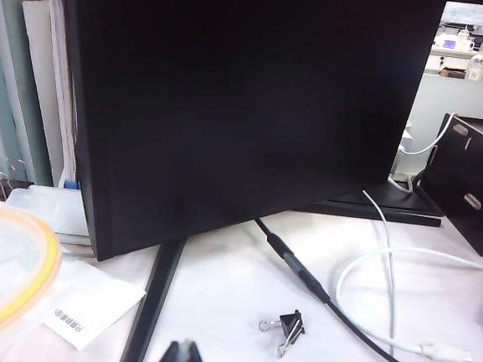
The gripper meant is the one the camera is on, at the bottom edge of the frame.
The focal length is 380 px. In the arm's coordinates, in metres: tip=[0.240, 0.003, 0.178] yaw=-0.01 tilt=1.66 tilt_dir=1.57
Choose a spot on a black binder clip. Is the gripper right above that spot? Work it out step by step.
Black binder clip: pixel (284, 322)
Spot straight below the gripper: below the image
Error right in the image ≈ 0.069 m
Error up in the image ≈ 0.166 m
Image right, in the arm's axes = (cos(yaw), sin(yaw)) = (cos(-0.01), sin(-0.01)) = (1.000, -0.010)
Image up, in the arm's axes = (-sin(yaw), cos(yaw)) = (0.010, 1.000)
Move = error right × image right + error up × image up = 0.069 × (1.000, -0.010) + 0.166 × (0.010, 1.000) = (0.071, 0.165) m
Target = tip + move = (0.240, 0.003) + (0.071, 0.165) = (0.311, 0.168) m
Length of the move = √(0.071² + 0.165²) = 0.180 m
Lined up (within 0.02 m)? 0.180 ≥ 0.02, so no
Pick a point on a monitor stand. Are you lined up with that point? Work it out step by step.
Monitor stand: pixel (147, 310)
Spot straight below the gripper: below the image
Error right in the image ≈ -0.041 m
Error up in the image ≈ 0.181 m
Image right, in the arm's axes = (cos(yaw), sin(yaw)) = (cos(-0.01), sin(-0.01)) = (1.000, -0.010)
Image up, in the arm's axes = (-sin(yaw), cos(yaw)) = (0.010, 1.000)
Move = error right × image right + error up × image up = -0.041 × (1.000, -0.010) + 0.181 × (0.010, 1.000) = (-0.039, 0.181) m
Target = tip + move = (0.240, 0.003) + (-0.039, 0.181) = (0.201, 0.184) m
Length of the move = √((-0.039)² + 0.181²) = 0.185 m
Lined up (within 0.02 m)? 0.185 ≥ 0.02, so no
